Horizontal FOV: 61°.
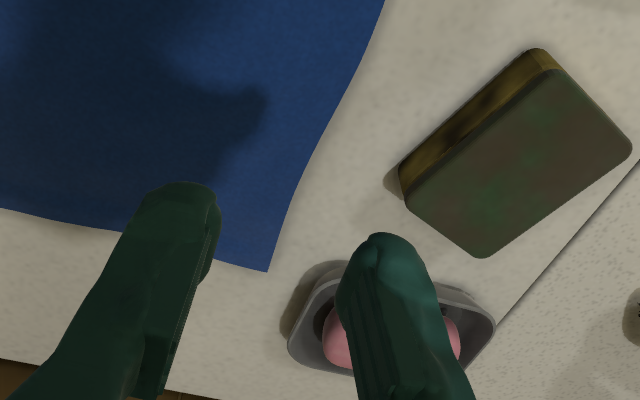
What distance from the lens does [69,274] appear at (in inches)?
13.45

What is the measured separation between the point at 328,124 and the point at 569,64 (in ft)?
0.393

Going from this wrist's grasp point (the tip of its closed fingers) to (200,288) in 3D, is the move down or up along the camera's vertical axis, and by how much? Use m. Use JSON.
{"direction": "down", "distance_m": 0.045}

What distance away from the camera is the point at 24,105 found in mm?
267

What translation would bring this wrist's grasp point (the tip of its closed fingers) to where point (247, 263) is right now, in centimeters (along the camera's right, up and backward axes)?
(-3.5, -2.7, -21.0)

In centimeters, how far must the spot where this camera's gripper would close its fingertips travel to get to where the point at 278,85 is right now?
15.6

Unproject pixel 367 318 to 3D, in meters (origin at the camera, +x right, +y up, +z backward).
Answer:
(0.009, -0.023, -0.107)

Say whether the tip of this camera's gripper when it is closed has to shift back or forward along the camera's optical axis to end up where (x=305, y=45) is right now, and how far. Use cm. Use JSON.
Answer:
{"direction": "forward", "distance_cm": 12.9}

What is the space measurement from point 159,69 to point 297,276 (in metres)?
0.154

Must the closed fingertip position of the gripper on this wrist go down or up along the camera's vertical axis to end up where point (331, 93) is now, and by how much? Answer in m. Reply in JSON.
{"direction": "up", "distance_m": 0.063}

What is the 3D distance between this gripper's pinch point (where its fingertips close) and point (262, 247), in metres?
0.205

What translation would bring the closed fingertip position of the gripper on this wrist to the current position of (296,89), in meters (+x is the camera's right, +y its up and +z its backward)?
(-0.003, 0.065, -0.142)

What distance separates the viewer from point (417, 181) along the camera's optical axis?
271 mm

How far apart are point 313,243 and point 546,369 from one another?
21.8 centimetres

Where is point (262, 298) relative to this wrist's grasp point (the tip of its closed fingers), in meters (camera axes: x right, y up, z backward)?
(-0.029, -0.053, -0.236)

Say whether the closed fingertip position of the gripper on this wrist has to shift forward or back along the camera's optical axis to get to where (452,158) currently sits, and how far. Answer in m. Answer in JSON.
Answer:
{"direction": "forward", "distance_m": 0.136}

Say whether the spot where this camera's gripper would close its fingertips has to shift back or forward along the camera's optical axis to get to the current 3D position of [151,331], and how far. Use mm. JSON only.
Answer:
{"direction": "back", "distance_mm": 40}

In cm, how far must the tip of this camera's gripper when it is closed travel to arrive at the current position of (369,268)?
2.1

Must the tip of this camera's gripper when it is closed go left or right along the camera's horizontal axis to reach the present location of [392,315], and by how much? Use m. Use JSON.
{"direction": "right", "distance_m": 0.022}

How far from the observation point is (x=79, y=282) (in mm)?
346
